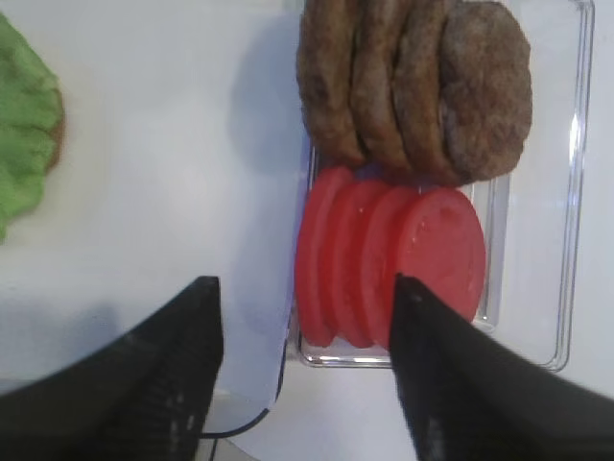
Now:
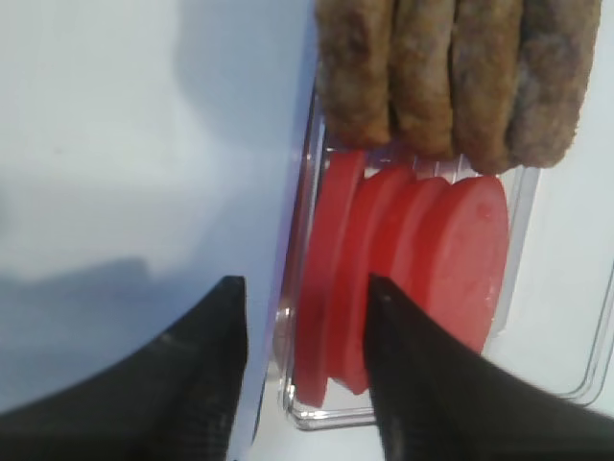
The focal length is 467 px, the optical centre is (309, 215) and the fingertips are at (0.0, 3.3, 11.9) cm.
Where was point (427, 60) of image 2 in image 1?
[373, 102]
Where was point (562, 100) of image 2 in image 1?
[473, 122]
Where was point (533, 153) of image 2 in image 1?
[465, 161]
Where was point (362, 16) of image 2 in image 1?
[321, 75]
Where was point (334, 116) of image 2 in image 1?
[316, 137]
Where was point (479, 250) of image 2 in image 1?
[450, 246]
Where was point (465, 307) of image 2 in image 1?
[444, 290]
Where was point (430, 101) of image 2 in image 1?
[380, 127]
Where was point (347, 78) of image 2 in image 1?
[318, 111]
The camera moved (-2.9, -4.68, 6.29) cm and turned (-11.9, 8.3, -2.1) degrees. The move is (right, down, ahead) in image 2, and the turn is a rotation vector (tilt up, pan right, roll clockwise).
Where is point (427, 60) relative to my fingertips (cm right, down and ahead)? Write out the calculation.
Match in image 1: (373, 102)
Lens distortion: small
Without the rotation = (373, 102) rotated by (11.9, -8.3, 2.1) degrees = (313, -5)
Disparity in x = 313 − 427 = -114 px
Pixels from centre = 313 − 309 = 4 px
Depth = (focal length × move right − pixels from centre × move ahead) / disparity = (467 × (-2.9) − 4 × 6.29) / (-114) = (-1354.3 − 25.16) / (-114) = -1379.46 / (-114) = 12.1 cm
Right of the camera = (x − centre x) × depth / focal length = (427 − 309) × 12.1 / 467 = 3.1 cm
Down from the camera = (y − centre y) × depth / focal length = (60 − 215) × 12.1 / 467 = -4.0 cm
Offset = (right, down, depth) − fingertips = (3.1, -4.0, 12.1) − (0.0, 3.3, 11.9) = (3.1, -7.3, 0.2) cm
Between the fingers? no
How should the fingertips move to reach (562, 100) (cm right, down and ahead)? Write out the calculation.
Match in image 1: (473, 122)
Lens distortion: small
Without the rotation = (473, 122) rotated by (11.9, -8.3, 2.1) degrees = (413, 26)
Disparity in x = 413 − 562 = -149 px
Pixels from centre = 413 − 309 = 104 px
Depth = (focal length × move right − pixels from centre × move ahead) / disparity = (467 × (-2.9) − 104 × 6.29) / (-149) = (-1354.3 − 654.16) / (-149) = -2008.46 / (-149) = 13.5 cm
Right of the camera = (x − centre x) × depth / focal length = (562 − 309) × 13.5 / 467 = 7.3 cm
Down from the camera = (y − centre y) × depth / focal length = (100 − 215) × 13.5 / 467 = -3.3 cm
Offset = (right, down, depth) − fingertips = (7.3, -3.3, 13.5) − (0.0, 3.3, 11.9) = (7.3, -6.6, 1.6) cm
Between the fingers? no
